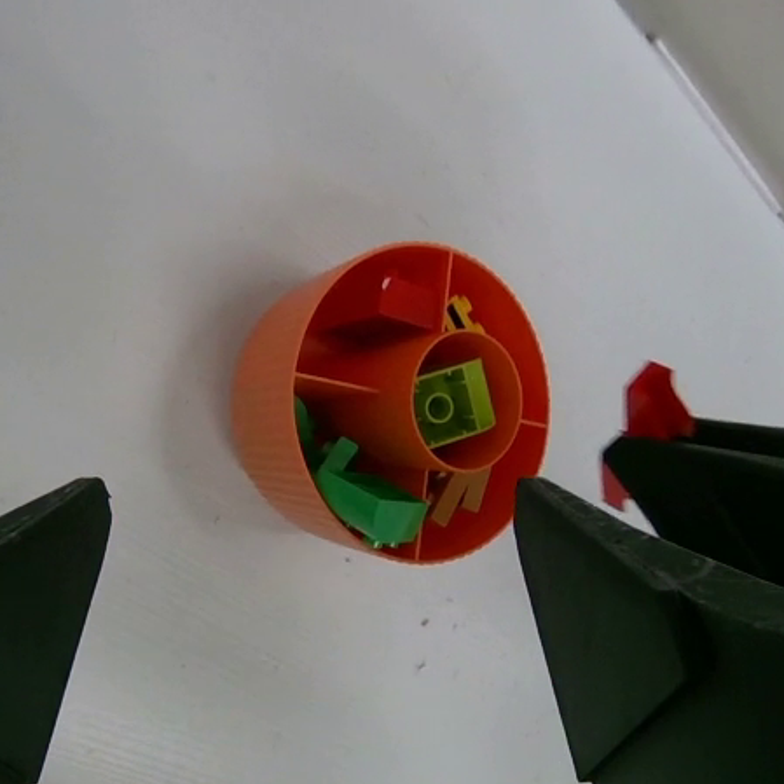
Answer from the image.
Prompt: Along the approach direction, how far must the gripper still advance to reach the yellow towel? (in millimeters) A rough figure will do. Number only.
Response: Not in frame.

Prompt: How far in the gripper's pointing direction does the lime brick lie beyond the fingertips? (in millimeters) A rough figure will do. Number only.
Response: 115

